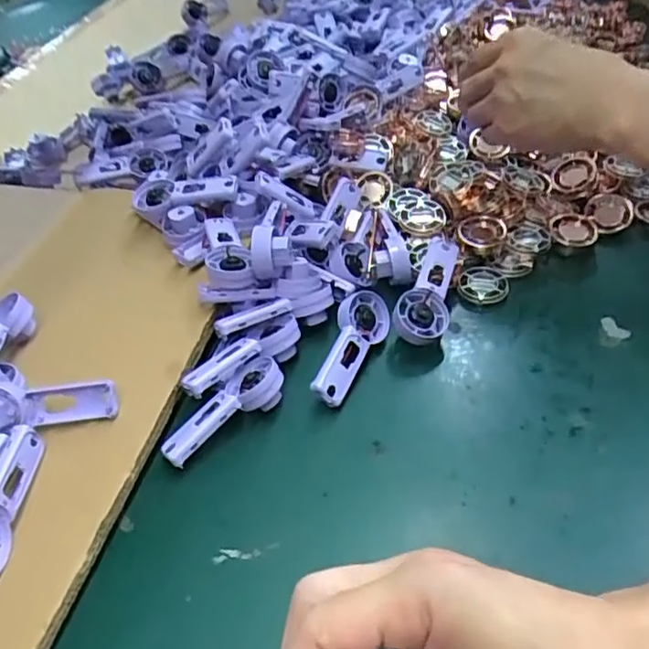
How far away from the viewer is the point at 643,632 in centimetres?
20.3

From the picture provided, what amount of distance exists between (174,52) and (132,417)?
2.032ft

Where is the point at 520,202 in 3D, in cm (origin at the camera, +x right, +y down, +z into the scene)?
(17.2, -10.7, 52.7)

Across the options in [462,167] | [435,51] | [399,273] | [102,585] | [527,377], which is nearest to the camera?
[102,585]

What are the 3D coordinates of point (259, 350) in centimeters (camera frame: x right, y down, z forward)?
(-4.6, 1.8, 42.3)

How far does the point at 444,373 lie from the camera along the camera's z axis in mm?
436

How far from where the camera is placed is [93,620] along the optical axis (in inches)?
12.94

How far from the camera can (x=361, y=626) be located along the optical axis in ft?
0.643

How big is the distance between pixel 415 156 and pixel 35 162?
1.385ft

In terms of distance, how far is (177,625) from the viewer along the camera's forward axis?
1.059ft

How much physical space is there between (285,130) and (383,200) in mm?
115

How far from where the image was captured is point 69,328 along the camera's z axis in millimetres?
481

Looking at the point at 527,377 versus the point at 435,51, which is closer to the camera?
the point at 527,377

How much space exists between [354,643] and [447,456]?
20.3 cm

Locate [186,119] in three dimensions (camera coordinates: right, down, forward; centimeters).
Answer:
(-14.7, -21.9, 64.3)

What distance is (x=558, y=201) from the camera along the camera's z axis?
1.785 ft

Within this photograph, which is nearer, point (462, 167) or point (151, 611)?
point (151, 611)

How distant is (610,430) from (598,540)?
0.082m

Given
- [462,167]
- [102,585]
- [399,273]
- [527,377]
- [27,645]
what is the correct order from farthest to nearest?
[462,167] > [399,273] > [527,377] > [102,585] > [27,645]

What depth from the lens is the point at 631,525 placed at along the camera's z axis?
338mm

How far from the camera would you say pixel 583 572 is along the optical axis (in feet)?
1.057

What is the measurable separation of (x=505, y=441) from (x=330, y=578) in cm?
19.7

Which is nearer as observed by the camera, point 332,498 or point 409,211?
point 332,498
